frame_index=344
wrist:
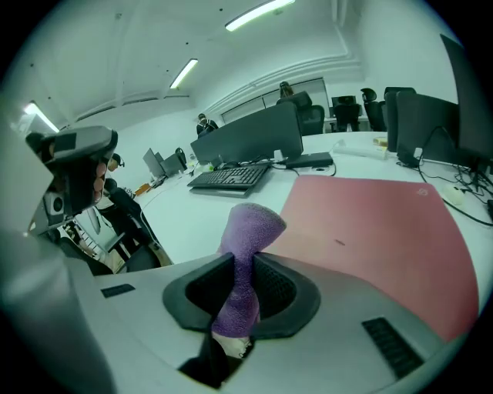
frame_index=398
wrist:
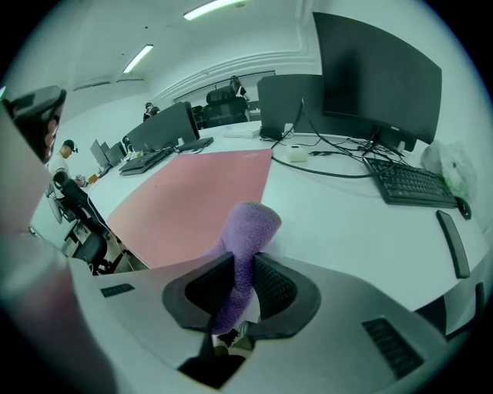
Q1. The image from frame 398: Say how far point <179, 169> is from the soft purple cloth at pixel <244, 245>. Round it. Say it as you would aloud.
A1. fifteen inches

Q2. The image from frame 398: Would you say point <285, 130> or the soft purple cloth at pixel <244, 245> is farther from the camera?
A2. point <285, 130>

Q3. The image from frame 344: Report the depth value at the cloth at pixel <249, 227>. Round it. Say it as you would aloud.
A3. four inches

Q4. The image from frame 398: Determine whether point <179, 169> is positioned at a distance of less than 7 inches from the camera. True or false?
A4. false

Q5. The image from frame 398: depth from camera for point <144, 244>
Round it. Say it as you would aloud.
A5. six inches

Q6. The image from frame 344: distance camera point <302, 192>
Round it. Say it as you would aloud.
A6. twelve inches

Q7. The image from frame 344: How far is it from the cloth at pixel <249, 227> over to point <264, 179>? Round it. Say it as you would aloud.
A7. fourteen inches

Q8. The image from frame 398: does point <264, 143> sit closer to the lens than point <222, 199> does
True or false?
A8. false

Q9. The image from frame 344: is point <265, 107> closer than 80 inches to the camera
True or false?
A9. false

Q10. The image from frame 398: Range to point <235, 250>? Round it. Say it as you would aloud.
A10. four inches

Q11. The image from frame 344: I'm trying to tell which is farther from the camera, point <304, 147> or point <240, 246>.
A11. point <304, 147>

